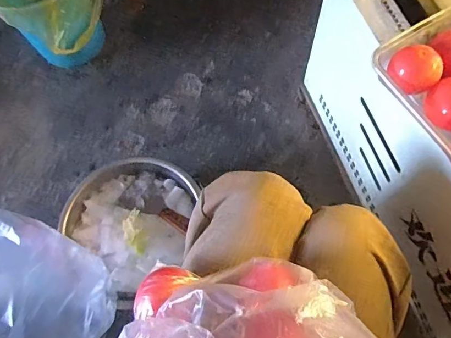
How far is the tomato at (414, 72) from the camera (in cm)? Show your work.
Opposite edges: (396, 85), (436, 51)
Real size ≈ 7.3 cm
Size in pixels = √((436 − 396)² + (85 − 51)²) = 52 px
Focal length ≈ 400 px
Depth = focal length × real size ÷ size in pixels = 400 × 7.3 ÷ 52 = 56.2 cm
